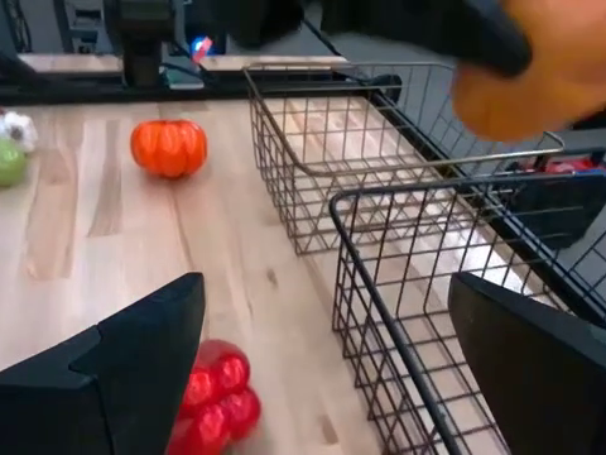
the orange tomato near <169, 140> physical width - 78 mm
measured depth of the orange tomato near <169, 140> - 436 mm
